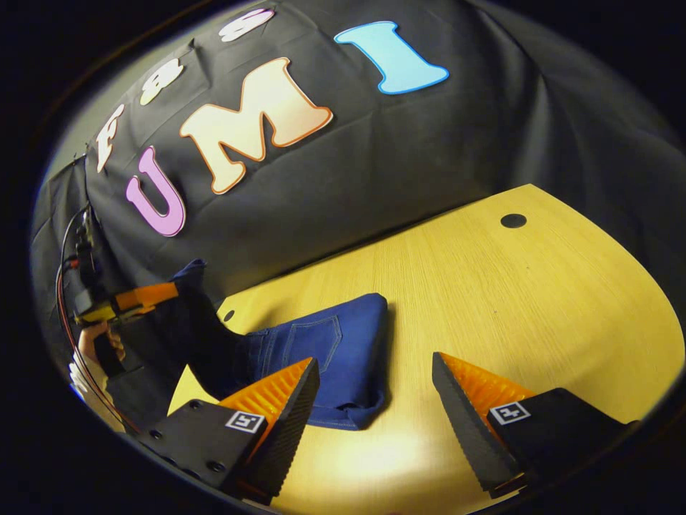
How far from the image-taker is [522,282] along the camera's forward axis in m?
0.273

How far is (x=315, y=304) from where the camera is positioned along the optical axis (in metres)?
0.509

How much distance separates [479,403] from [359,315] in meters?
0.272

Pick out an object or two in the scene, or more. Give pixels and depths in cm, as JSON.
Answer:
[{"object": "tabletop", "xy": [522, 301], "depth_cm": 25.0}]

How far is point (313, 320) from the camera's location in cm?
38.9

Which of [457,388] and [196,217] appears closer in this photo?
[457,388]

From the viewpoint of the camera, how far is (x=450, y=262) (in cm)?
40.5

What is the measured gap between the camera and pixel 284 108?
382 millimetres

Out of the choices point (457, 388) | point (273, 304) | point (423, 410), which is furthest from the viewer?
point (273, 304)

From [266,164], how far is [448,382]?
0.541 metres

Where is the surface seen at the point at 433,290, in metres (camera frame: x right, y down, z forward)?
(0.156, 0.064, 0.372)

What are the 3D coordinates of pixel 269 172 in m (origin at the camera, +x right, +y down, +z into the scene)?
(-0.176, -0.220, 0.479)

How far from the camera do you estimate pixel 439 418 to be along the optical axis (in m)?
0.186

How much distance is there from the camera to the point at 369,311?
334mm

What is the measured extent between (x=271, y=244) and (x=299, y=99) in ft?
1.388

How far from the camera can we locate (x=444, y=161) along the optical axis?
17.58 inches

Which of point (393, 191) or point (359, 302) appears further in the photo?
point (393, 191)

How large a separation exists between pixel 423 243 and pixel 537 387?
406 millimetres
